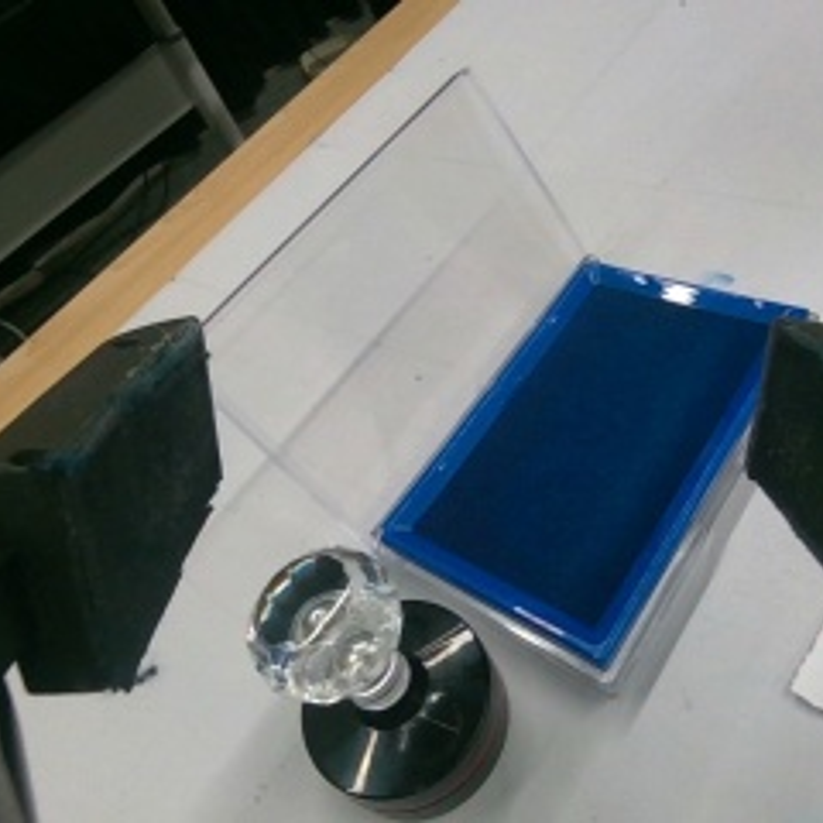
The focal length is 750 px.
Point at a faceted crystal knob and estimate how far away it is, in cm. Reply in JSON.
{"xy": [320, 636], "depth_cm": 15.5}
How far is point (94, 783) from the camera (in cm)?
22.9
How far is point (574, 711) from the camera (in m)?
0.20
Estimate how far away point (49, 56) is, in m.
1.48
